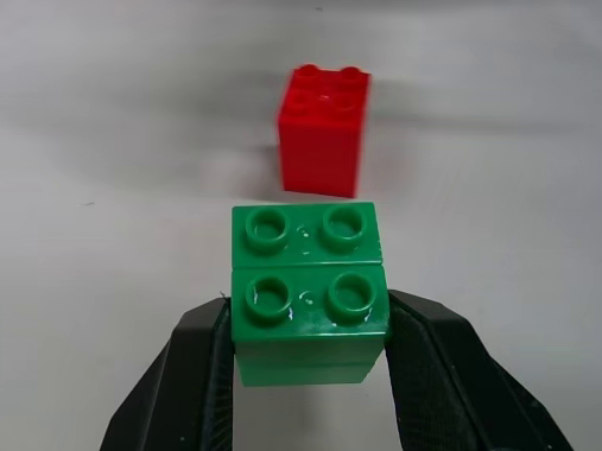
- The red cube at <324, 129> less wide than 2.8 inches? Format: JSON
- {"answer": true}
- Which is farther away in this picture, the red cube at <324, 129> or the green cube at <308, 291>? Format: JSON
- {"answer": "red cube"}
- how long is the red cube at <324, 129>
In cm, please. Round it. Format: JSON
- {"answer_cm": 5}
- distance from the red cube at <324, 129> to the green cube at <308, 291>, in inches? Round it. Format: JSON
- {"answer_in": 4}
